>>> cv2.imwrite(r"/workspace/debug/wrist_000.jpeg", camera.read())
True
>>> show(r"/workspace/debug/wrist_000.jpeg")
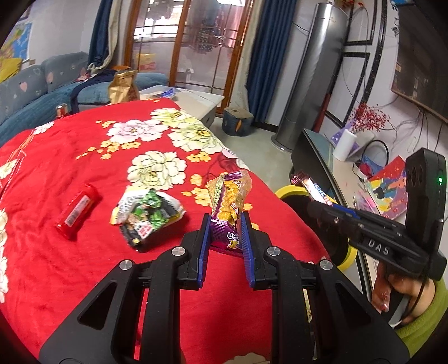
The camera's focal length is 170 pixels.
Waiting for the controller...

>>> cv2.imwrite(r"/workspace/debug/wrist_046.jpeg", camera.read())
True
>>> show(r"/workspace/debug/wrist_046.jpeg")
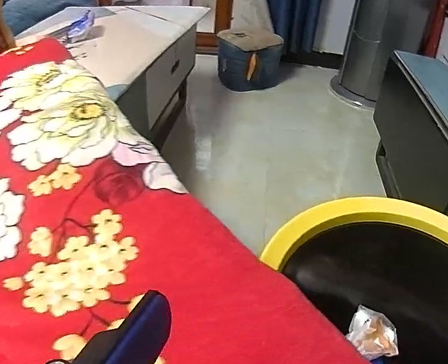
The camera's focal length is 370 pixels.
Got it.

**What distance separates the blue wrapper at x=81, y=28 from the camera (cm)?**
105.5 centimeters.

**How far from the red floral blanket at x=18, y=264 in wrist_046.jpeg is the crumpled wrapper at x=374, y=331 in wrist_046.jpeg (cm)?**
41.5 centimeters.

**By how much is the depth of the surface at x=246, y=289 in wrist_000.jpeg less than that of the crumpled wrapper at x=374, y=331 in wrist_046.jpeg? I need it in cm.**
24.5 centimeters.

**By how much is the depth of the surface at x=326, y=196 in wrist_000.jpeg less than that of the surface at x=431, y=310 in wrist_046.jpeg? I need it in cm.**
21.1 centimeters.

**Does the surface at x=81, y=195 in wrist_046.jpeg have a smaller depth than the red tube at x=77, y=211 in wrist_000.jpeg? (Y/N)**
N.

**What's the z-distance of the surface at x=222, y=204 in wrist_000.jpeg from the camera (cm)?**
12.0 centimeters.

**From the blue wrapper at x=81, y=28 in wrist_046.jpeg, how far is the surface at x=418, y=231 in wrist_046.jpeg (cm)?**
112.6 centimeters.

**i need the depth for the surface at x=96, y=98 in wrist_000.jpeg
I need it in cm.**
122.0 centimeters.

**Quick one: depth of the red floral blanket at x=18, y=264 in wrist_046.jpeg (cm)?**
23.4 centimeters.

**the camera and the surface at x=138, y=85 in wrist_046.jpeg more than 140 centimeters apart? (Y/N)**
N.

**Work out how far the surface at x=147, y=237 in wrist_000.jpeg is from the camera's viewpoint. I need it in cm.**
18.1 centimeters.

